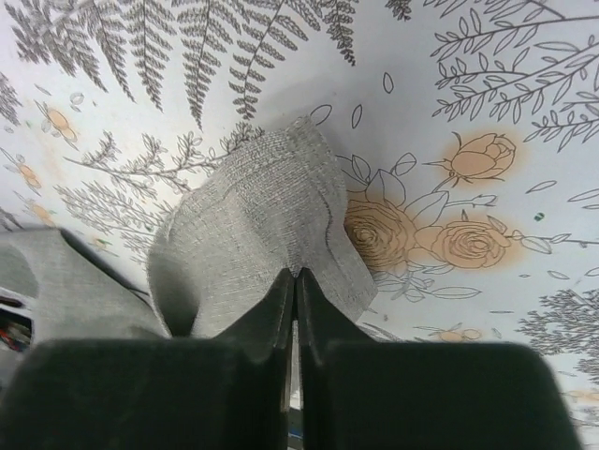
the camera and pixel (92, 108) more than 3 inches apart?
yes
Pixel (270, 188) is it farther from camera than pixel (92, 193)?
no
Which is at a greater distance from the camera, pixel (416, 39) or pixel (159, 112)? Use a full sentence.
As for pixel (416, 39) and pixel (159, 112), the farther away is pixel (159, 112).
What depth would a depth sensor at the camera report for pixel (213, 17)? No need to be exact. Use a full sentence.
The depth of pixel (213, 17) is 5 inches.
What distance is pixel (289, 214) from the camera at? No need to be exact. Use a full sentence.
Along the camera's viewing axis, pixel (289, 214) is 5 inches out.
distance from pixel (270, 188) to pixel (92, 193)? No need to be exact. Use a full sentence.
Between pixel (270, 188) and pixel (92, 193), the distance is 5 inches.
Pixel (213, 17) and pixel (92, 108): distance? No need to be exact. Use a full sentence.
In the real scene, pixel (213, 17) and pixel (92, 108) are separated by 3 inches, point to point.
